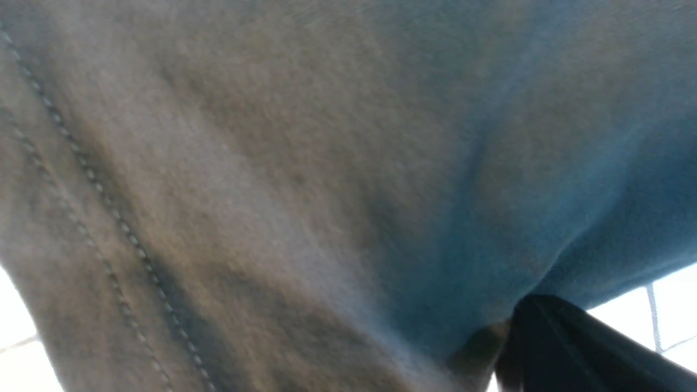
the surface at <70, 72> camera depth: 0.10 m
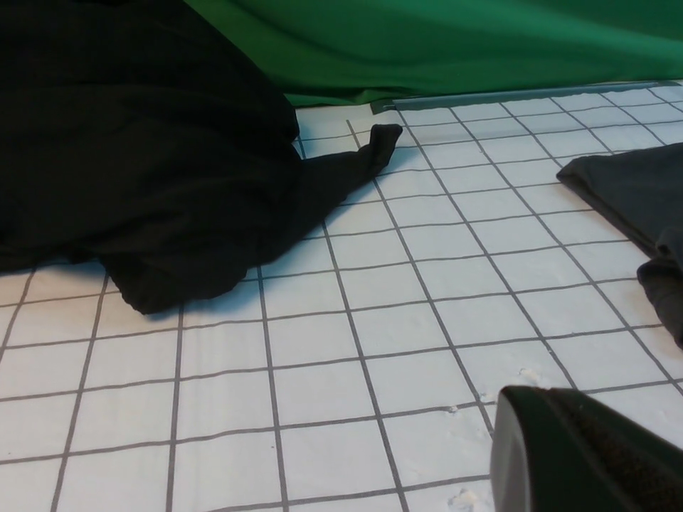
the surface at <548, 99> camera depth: 0.60 m
